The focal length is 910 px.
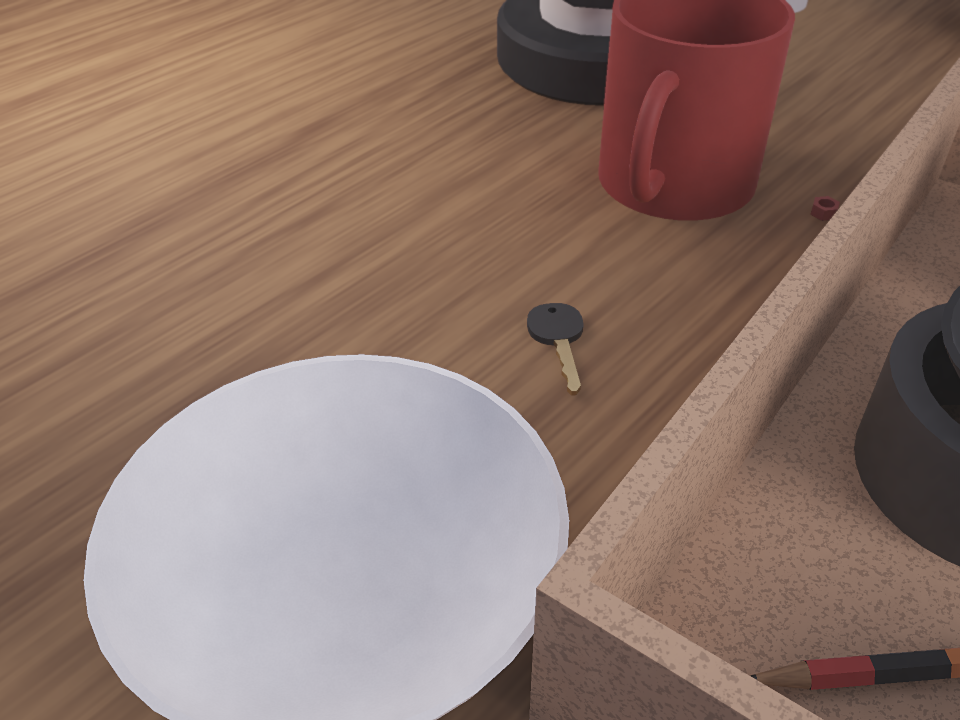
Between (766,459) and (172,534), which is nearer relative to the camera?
(172,534)

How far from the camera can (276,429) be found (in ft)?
1.136

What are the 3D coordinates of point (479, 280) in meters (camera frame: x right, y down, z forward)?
(0.000, -0.039, 0.450)

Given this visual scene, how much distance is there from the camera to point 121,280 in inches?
17.84

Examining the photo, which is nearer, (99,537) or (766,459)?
(99,537)

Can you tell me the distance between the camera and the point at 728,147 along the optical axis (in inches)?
18.00

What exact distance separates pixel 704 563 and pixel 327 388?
15.4 cm

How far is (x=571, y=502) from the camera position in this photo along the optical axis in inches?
13.72

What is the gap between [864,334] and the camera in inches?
16.23

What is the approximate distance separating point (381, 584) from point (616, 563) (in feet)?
0.328

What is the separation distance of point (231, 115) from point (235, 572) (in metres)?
0.350

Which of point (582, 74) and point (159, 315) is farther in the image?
point (582, 74)

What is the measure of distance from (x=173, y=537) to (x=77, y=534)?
51 mm

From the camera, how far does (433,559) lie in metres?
0.326

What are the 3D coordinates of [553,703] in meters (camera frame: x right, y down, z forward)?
(0.022, 0.101, 0.268)

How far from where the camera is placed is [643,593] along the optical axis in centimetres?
30.2

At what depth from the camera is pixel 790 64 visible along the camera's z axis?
0.618 meters
